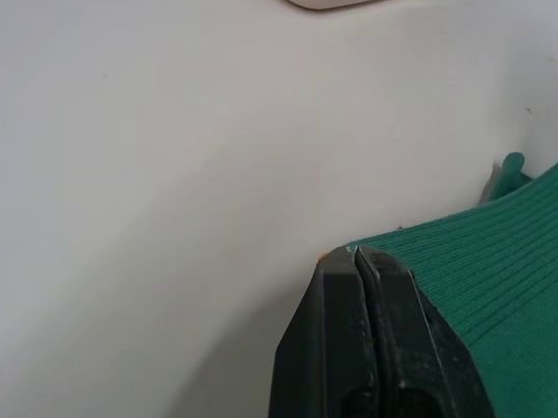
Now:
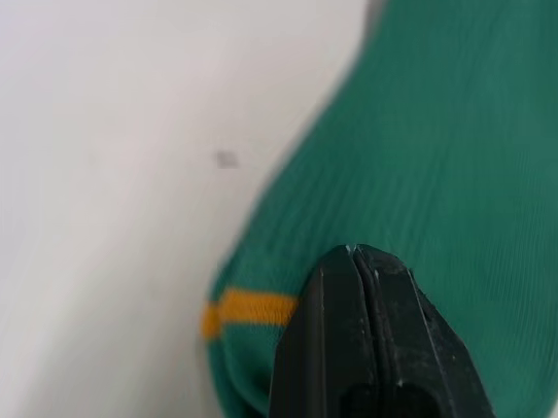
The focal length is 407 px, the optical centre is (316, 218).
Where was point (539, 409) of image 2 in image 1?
out of view
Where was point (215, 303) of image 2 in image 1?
hidden
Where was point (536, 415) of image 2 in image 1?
out of view
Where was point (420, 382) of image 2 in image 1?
on the gripper
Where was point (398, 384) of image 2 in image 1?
on the gripper
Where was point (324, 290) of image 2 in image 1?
on the gripper
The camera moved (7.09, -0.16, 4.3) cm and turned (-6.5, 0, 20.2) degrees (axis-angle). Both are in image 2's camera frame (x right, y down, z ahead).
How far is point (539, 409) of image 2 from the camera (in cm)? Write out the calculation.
Match in image 1: out of view, so can't triangulate
Depth by eye ≈ 9.9 cm
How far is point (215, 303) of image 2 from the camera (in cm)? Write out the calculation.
Match in image 1: hidden, so can't triangulate
Depth by eye ≈ 9.5 cm
